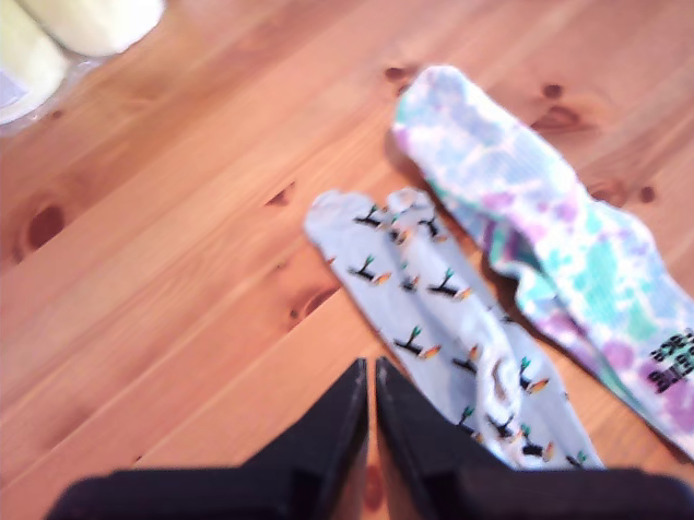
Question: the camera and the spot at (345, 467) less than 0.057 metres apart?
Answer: no

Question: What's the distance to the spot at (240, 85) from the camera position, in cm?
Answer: 43.0 centimetres

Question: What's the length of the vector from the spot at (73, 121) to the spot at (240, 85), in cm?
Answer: 14.8 centimetres

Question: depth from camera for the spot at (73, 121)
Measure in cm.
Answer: 43.4 centimetres

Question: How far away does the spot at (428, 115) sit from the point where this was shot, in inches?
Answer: 13.7 inches

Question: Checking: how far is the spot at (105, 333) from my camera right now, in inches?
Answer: 14.7 inches

